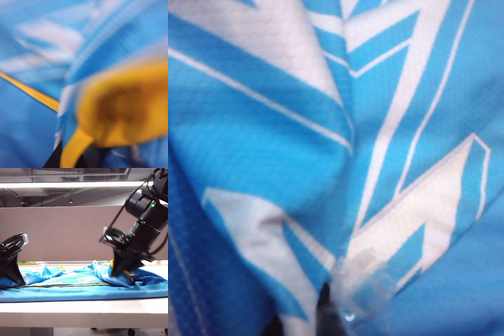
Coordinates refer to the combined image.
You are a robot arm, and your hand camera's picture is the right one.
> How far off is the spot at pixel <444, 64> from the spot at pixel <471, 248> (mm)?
approx 89 millimetres
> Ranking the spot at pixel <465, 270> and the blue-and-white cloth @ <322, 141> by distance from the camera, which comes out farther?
The spot at pixel <465, 270> sits farther back.
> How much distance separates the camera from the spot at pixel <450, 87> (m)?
About 0.153 metres.
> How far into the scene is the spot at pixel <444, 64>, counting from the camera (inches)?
It's 6.0 inches away.
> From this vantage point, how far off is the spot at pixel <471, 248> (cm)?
About 14.8 centimetres from the camera.
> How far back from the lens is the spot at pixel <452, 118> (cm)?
I'd say 15.2 centimetres.
